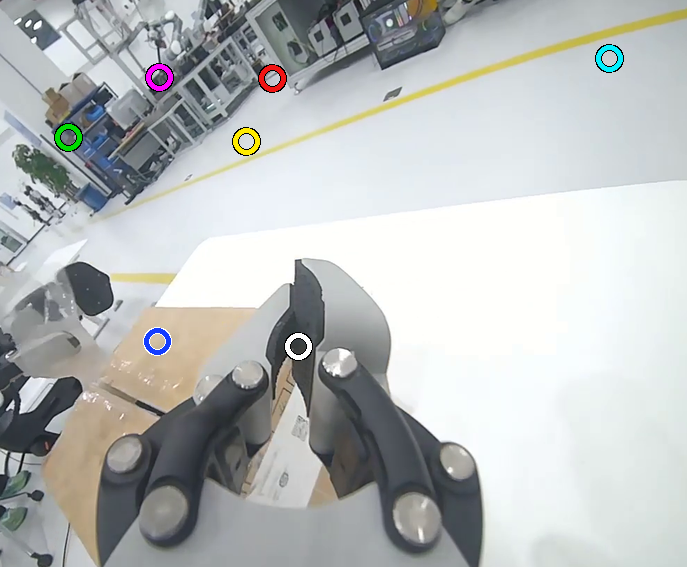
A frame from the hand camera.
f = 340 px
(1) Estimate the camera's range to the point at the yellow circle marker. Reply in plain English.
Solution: Depth: 3.36 m.
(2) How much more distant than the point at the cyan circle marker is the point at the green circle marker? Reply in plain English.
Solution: Approximately 3.06 m.
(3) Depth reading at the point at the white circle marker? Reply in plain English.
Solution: Close to 0.11 m.
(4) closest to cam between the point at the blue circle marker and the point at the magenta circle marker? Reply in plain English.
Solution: The point at the blue circle marker is nearer.
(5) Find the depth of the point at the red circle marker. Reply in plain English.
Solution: 4.46 m from the camera.
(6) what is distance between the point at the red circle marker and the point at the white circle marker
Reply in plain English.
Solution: About 5.28 m.
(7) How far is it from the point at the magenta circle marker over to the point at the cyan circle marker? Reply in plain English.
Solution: 5.23 m
